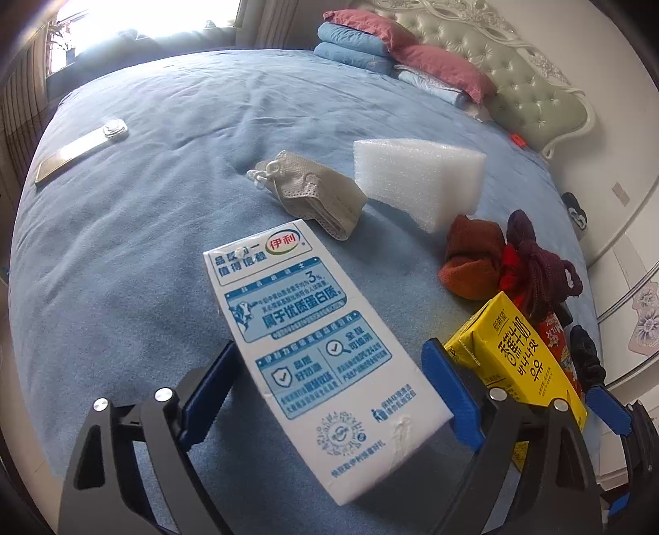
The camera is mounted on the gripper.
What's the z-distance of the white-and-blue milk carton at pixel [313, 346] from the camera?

0.082 m

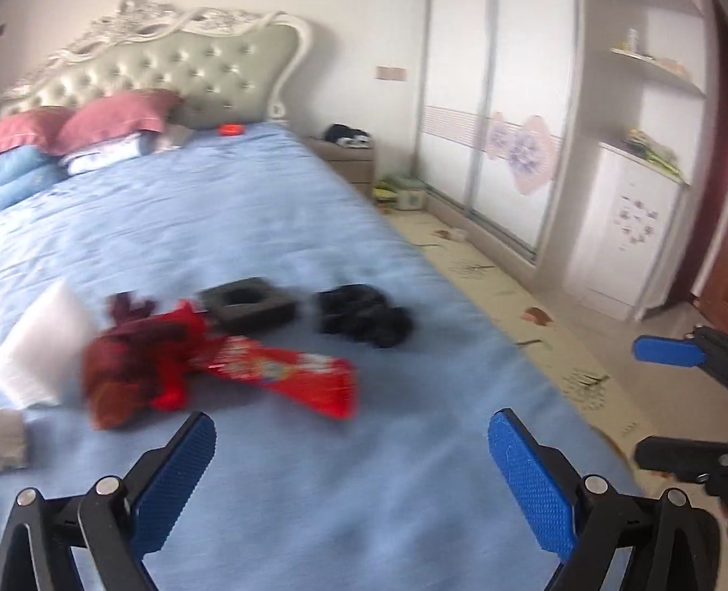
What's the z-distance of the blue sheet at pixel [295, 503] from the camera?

0.151 m

